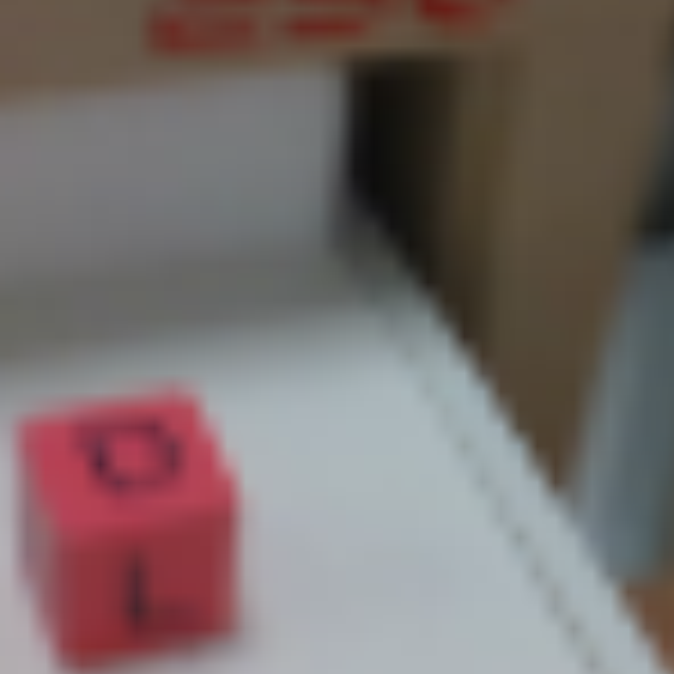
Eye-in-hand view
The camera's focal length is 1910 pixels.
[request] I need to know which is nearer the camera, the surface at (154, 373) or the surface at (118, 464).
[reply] surface at (118, 464)
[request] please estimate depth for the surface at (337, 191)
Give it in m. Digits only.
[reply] 0.488
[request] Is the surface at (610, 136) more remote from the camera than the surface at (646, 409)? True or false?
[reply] false
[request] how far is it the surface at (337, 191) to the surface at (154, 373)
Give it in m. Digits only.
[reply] 0.081
